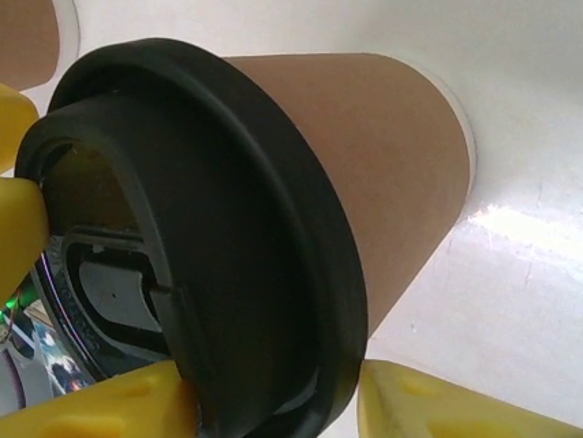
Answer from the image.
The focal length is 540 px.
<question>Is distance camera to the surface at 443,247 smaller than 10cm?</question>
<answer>No.</answer>
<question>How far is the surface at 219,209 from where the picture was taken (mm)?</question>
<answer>Estimated at 79mm.</answer>
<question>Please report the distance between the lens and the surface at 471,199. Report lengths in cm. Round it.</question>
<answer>About 16cm.</answer>
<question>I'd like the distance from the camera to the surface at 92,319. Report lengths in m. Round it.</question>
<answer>The surface at 92,319 sits about 0.11m away.</answer>
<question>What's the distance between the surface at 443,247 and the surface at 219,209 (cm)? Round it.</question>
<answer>11cm or so.</answer>
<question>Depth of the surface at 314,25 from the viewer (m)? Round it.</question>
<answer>Around 0.17m.</answer>
